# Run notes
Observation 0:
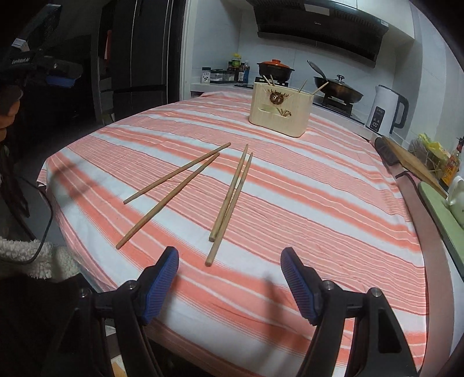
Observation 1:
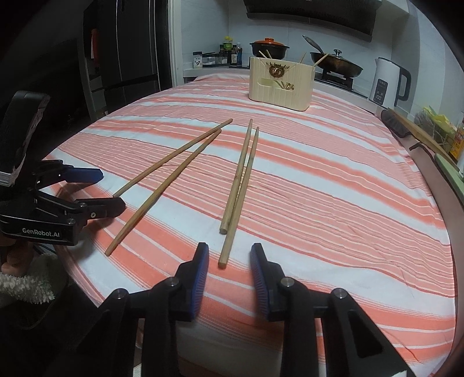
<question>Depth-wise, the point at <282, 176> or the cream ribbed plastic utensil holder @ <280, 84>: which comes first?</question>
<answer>point at <282, 176></answer>
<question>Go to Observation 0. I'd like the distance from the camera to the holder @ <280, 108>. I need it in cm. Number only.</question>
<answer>41.6</answer>
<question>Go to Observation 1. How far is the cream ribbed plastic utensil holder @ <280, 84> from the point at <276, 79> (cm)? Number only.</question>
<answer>1.7</answer>
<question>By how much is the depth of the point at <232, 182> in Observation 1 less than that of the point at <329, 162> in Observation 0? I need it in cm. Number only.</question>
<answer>16.5</answer>
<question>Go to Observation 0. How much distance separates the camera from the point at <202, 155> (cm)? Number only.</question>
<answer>31.3</answer>
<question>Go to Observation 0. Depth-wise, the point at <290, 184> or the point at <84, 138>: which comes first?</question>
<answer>point at <290, 184></answer>
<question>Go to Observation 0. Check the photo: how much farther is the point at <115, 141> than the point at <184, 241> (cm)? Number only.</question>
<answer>18.2</answer>
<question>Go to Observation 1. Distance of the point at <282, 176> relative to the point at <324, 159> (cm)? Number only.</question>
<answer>8.8</answer>
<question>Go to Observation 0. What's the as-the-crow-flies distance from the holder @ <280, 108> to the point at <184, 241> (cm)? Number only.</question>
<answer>41.8</answer>
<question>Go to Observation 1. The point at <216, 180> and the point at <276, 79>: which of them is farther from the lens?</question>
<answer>point at <276, 79></answer>
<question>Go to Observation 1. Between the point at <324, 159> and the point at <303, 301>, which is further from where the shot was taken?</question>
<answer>point at <324, 159></answer>
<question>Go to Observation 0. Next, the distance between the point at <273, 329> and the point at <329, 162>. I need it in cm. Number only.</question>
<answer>35.4</answer>
